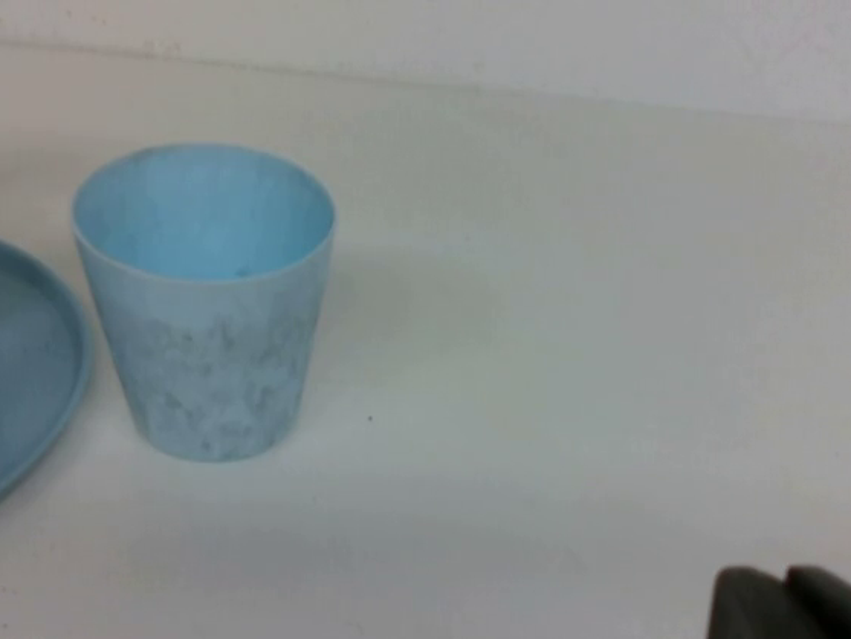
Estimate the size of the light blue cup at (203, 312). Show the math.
Actual size ≈ 10.5 cm
Edge pixels: (203, 144), (203, 460)
Apparent size = 460 − 144 = 316 px
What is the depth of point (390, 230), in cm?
44.6
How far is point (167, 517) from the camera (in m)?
0.301
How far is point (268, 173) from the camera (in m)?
0.308
